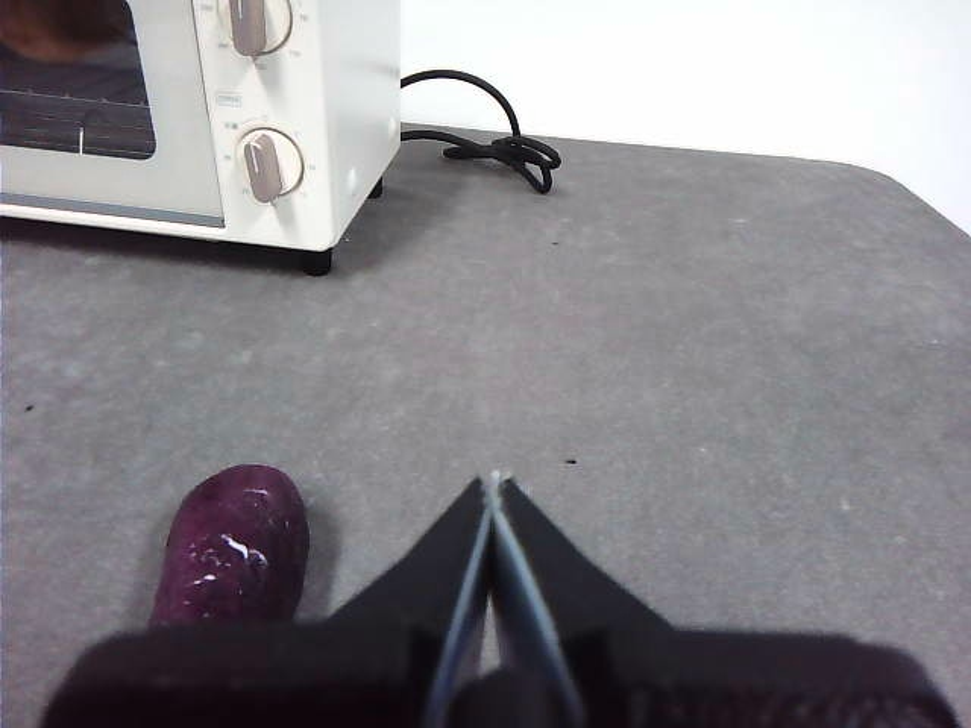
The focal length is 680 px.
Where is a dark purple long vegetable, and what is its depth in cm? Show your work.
Position in the image: (237, 545)
Opposite edges: (167, 545), (308, 545)
Span in the image = 308 - 167 = 141 px
Physical span: about 4.4 cm
Distance from the camera = focal length * physical span / span in the image = 680 * 4.4 / 141 = 21.2 cm
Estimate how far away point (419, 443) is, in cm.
31.8
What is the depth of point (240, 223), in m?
0.398
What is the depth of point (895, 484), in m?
0.324
